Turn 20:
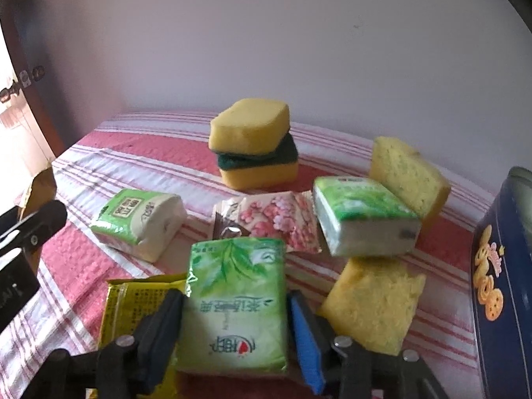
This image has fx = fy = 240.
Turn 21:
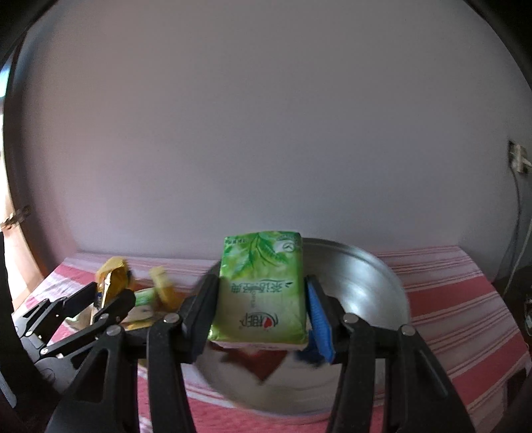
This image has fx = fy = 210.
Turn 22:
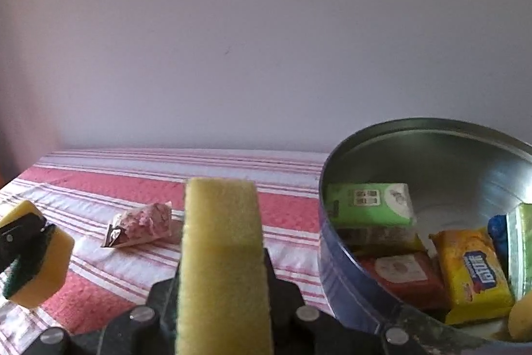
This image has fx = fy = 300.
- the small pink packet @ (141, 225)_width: 0.031 m
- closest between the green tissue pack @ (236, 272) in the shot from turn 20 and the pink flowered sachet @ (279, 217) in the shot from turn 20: the green tissue pack
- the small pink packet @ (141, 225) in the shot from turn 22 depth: 0.243 m
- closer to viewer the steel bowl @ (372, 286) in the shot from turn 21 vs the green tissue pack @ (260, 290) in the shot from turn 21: the green tissue pack
